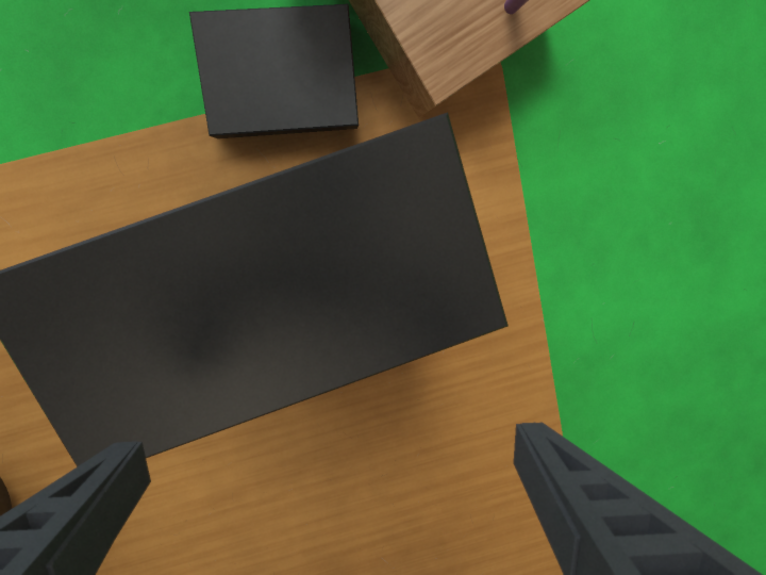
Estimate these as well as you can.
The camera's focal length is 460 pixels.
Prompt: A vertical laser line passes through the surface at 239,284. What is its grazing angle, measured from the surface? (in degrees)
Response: 90 deg.

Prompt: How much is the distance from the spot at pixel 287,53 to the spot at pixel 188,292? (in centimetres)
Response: 17.2 centimetres.

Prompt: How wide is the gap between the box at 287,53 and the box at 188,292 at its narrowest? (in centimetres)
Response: 1.5 centimetres.

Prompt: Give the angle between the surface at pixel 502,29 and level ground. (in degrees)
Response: 0 deg.

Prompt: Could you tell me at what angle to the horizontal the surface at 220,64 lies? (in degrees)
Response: 0 deg.

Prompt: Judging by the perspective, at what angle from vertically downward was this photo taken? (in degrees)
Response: 15 deg.

